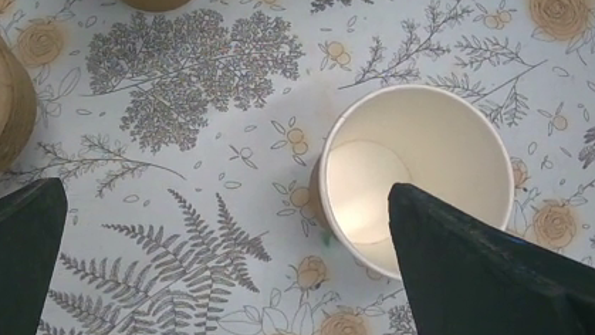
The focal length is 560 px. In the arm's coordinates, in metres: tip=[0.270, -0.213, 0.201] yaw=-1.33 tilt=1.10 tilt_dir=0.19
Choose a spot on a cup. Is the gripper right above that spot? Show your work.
Cup: pixel (419, 136)
Going straight down, the gripper lands at: (202, 228)
Error right in the picture ≈ 0.113 m
Error up in the picture ≈ 0.046 m
Picture right, in the arm's axes = (cos(yaw), sin(yaw)) = (cos(-1.33), sin(-1.33)) = (0.238, -0.971)
Picture up, in the arm's axes = (-sin(yaw), cos(yaw)) = (0.971, 0.238)
Move = error right * picture right + error up * picture up = 0.113 * (0.238, -0.971) + 0.046 * (0.971, 0.238) = (0.072, -0.099) m
New position = tip + move = (0.270, -0.213) + (0.072, -0.099) = (0.342, -0.312) m
Length of the move = sqrt(0.072^2 + (-0.099)^2) = 0.122 m
Lined up (within 0.02 m)? 0.122 >= 0.02, so no
